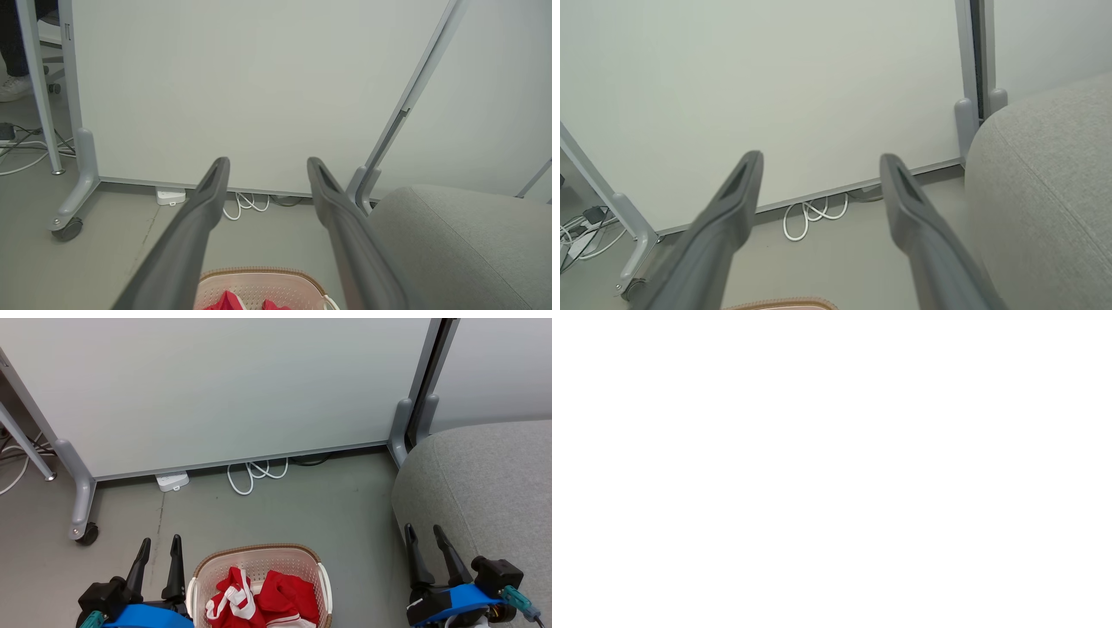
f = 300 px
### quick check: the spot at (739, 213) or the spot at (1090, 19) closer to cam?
The spot at (739, 213).

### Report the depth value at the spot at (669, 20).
582 mm.

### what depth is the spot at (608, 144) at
731 mm.

